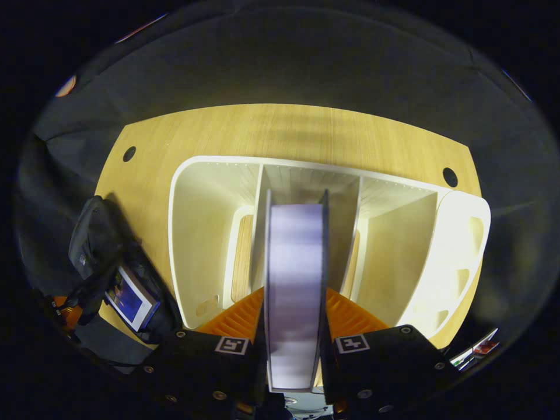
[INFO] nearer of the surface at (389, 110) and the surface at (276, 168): The surface at (276, 168).
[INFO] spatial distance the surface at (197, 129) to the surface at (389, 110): 44.8 cm.
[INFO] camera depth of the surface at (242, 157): 14.8 cm.
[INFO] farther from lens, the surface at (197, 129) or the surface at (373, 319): The surface at (197, 129).
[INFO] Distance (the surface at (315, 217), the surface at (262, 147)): 28.8 cm.
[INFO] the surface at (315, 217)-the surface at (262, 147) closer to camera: The surface at (315, 217).
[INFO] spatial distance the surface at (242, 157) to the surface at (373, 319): 16.3 cm.
